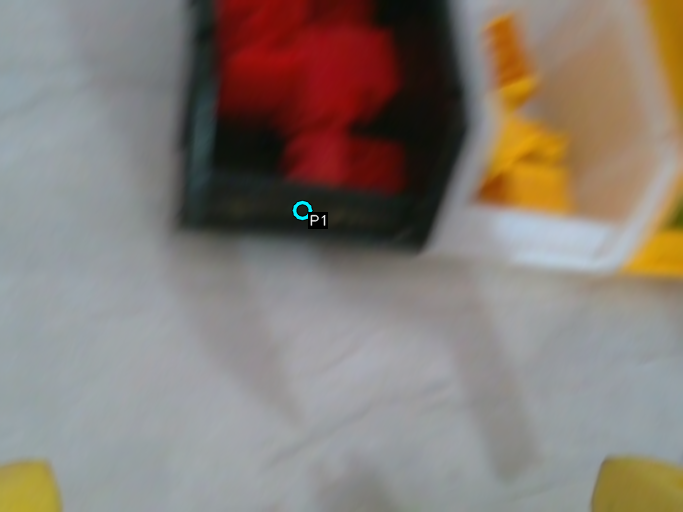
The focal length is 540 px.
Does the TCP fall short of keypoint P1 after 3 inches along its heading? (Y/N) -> Y
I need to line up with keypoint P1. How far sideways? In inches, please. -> left: 0.3 inches
